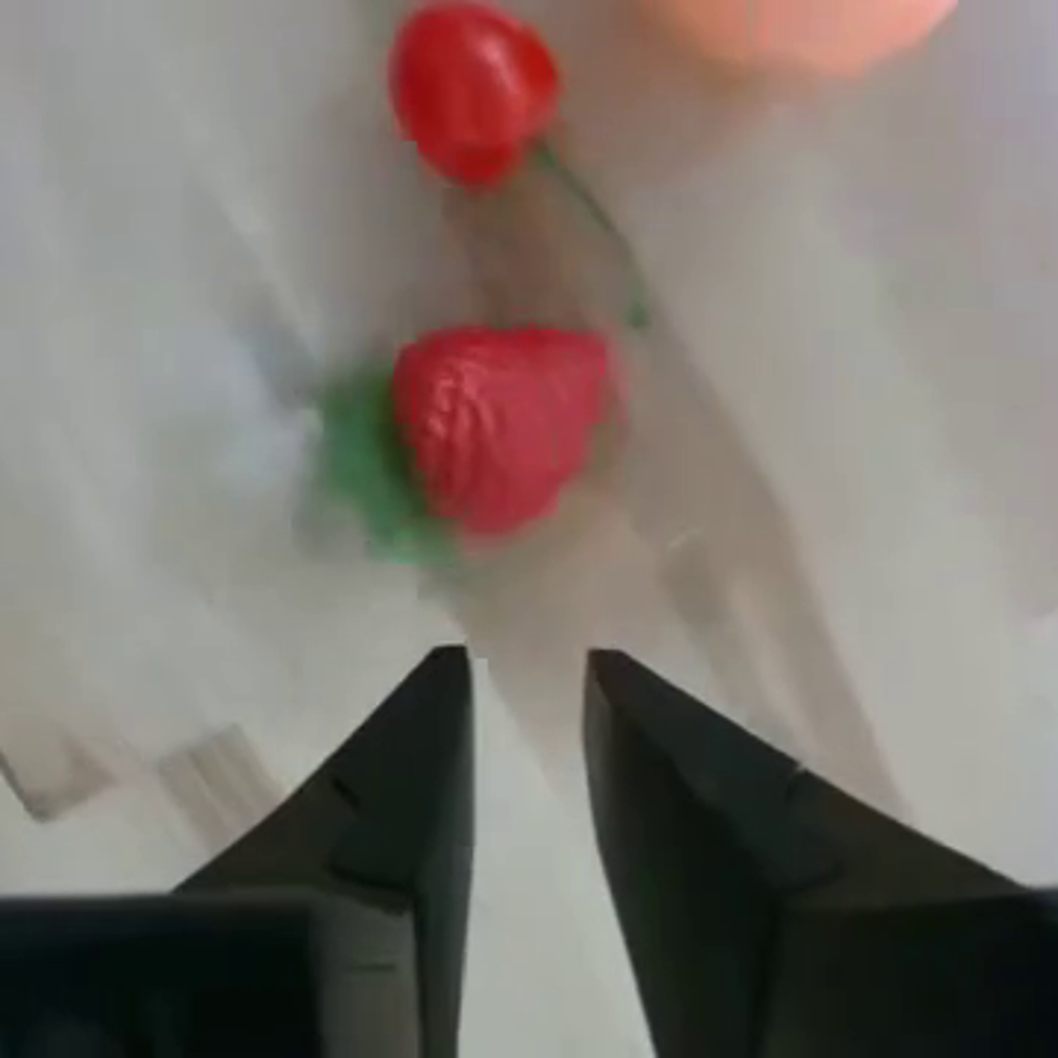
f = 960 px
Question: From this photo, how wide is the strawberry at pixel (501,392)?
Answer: 3.1 cm

